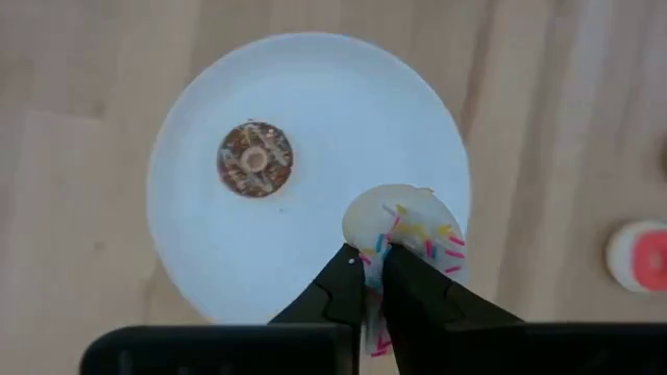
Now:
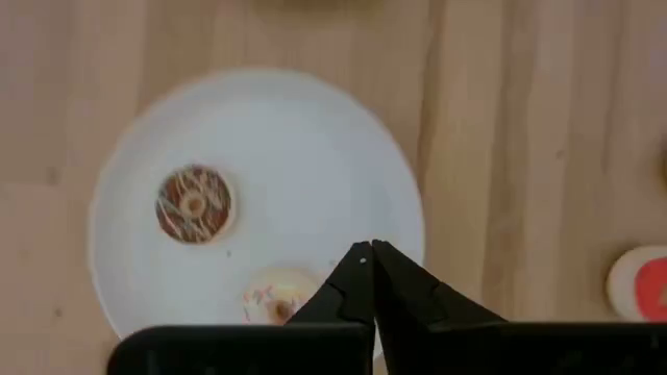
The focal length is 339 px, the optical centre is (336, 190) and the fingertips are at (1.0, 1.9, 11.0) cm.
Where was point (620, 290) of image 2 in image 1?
[618, 257]
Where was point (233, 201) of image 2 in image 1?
[294, 159]
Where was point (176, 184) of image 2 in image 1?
[241, 138]
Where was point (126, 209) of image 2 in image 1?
[185, 158]
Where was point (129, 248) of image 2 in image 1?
[185, 196]
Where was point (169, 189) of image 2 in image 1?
[233, 142]
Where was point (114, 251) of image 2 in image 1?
[170, 197]
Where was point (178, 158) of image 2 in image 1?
[237, 114]
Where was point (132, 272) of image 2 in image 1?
[187, 219]
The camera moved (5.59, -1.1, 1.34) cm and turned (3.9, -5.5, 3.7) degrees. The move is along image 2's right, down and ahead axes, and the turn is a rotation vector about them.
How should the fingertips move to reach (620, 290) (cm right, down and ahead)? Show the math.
Same point in image 1: (618, 257)
Lens distortion: small
Without the rotation = (618, 257) rotated by (-3.9, 5.5, -3.7) degrees = (688, 267)
Disparity in x = 688 − 620 = 68 px
Pixels from centre = 688 − 336 = 352 px
Depth = (focal length × move right − pixels from centre × move ahead) / disparity = (339 × 5.59 − 352 × 1.34) / 68 = (1895.01 − 471.68) / 68 = 1423.33 / 68 = 20.9 cm
Right of the camera ≈ 17.8 cm
Down from the camera ≈ 6.3 cm
From the fingertips = (right, down, depth) − fingertips = (17.8, 6.3, 20.9) − (1.0, 1.9, 11.0) = (16.8, 4.4, 9.9) cm
Between the fingers? no
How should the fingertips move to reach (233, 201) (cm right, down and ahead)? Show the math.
Same point in image 1: (294, 159)
Lens distortion: small
Without the rotation = (294, 159) rotated by (-3.9, 5.5, -3.7) degrees = (326, 184)
Disparity in x = 326 − 233 = 93 px
Pixels from centre = 326 − 336 = -10 px
Depth = (focal length × move right − pixels from centre × move ahead) / disparity = (339 × 5.59 − (-10) × 1.34) / 93 = (1895.01 − (-13.4)) / 93 = 1908.41 / 93 = 20.5 cm
Right of the camera = (x − centre x) × depth / focal length = (233 − 336) × 20.5 / 339 = -6.2 cm
Down from the camera = (y − centre y) × depth / focal length = (201 − 190) × 20.5 / 339 = 0.7 cm
From the fingertips = (right, down, depth) − fingertips = (-6.2, 0.7, 20.5) − (1.0, 1.9, 11.0) = (-7.2, -1.2, 9.5) cm
Between the fingers? no
